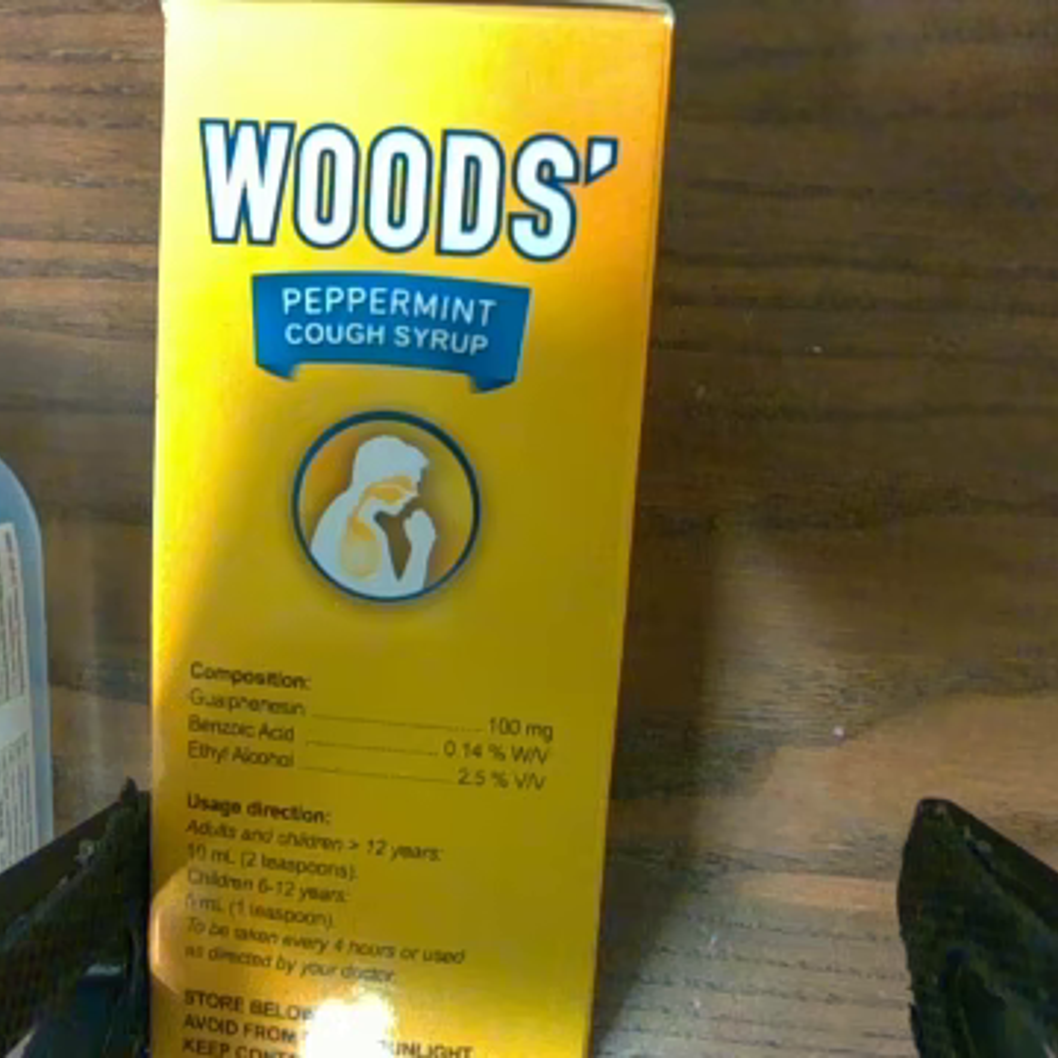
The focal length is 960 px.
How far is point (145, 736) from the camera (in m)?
0.148
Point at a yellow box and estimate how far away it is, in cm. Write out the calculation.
Location: (412, 145)
Edges: (158, 524), (631, 534)
Apparent span = sqrt((631 - 158)**2 + (534 - 524)**2) = 473 px
True span ~ 3.9 cm
Depth = focal length * true span / apparent span = 960 * 3.9 / 473 = 7.9 cm
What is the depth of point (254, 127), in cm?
7.4
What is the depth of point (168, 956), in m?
0.086
